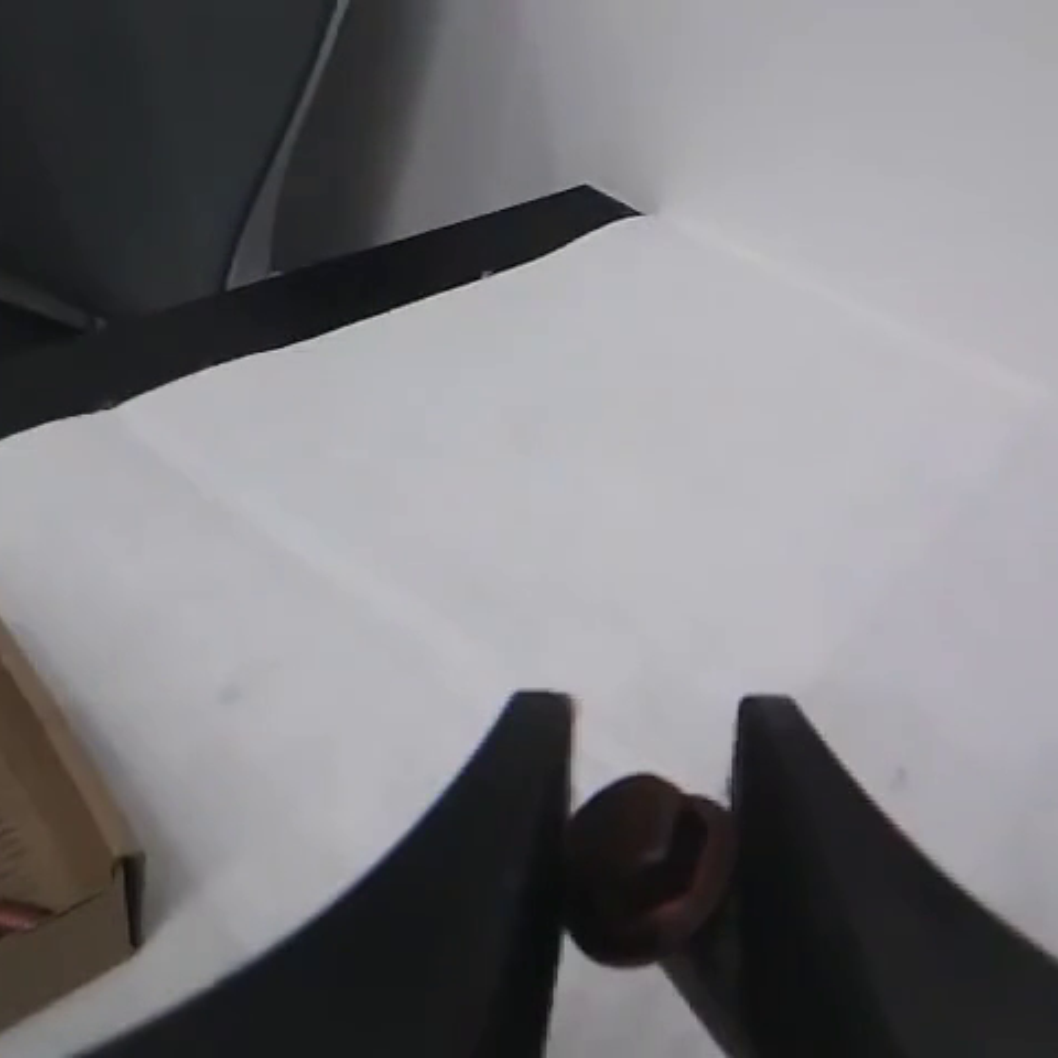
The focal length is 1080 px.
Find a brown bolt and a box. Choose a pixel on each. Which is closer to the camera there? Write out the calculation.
Brown bolt: at (649, 849), depth ≈ 11.4 cm
Box: at (27, 821), depth ≈ 29.9 cm
Compare the depths: 11.4 < 29.9
Closer to the camera: brown bolt
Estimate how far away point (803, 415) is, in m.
0.53
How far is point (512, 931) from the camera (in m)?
0.07
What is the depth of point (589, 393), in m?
0.52
